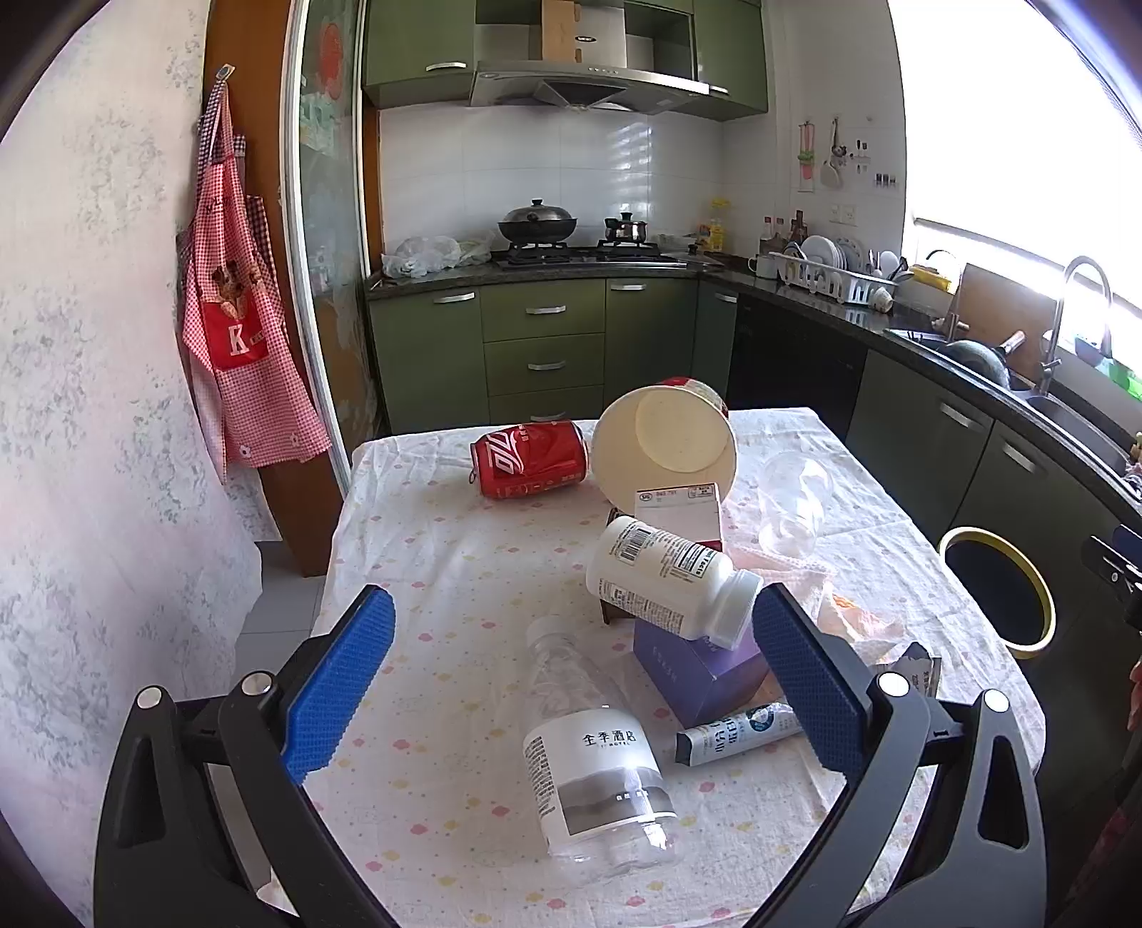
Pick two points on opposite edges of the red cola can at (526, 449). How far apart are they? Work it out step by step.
True size ≈ 7.6 cm
Edges: (522, 424), (535, 494)
Apparent size = sqrt((535 - 522)^2 + (494 - 424)^2) = 71 px
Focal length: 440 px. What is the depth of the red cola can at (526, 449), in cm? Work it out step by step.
Depth = focal length * true size / apparent size = 440 * 7.6 / 71 = 47.1 cm
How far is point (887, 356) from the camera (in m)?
0.83
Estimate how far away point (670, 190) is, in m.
1.86
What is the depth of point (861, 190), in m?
1.17
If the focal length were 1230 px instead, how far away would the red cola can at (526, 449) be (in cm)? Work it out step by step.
Depth = focal length * true size / apparent size = 1230 * 7.6 / 71 = 131.7 cm
